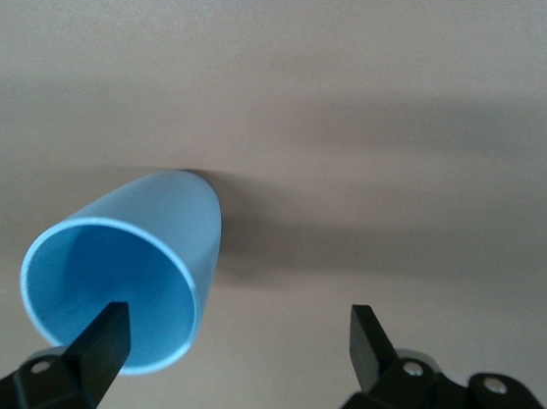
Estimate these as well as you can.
* **lateral gap from the jaws to the light-blue cup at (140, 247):** 7.0 centimetres to the left
* **the light-blue cup forward separation from the fingertips along the gripper's axis:** 8.1 centimetres
